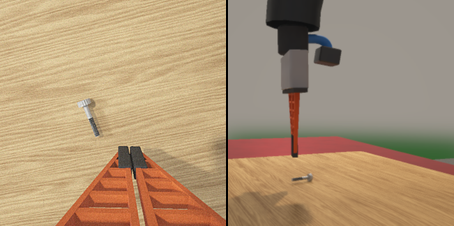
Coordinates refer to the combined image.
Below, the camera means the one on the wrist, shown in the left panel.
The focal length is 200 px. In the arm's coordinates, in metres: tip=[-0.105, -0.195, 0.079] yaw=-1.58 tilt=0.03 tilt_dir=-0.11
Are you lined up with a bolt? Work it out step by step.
Bolt: pixel (89, 114)
Where the gripper would land: (125, 134)
Error right in the picture ~ -0.032 m
Error up in the picture ~ 0.020 m
Picture right, in the arm's axes = (cos(yaw), sin(yaw)) = (cos(-1.58), sin(-1.58)) = (-0.009, -1.000)
Picture up, in the arm's axes = (-sin(yaw), cos(yaw)) = (1.000, -0.009)
Move = error right * picture right + error up * picture up = -0.032 * (-0.009, -1.000) + 0.020 * (1.000, -0.009) = (0.020, 0.032) m
Goal = tip + move = (-0.105, -0.195) + (0.020, 0.032) = (-0.085, -0.163) m
Length of the move = sqrt(0.020**2 + 0.032**2) = 0.038 m
Lined up (within 0.02 m)? 0.038 >= 0.02, so no
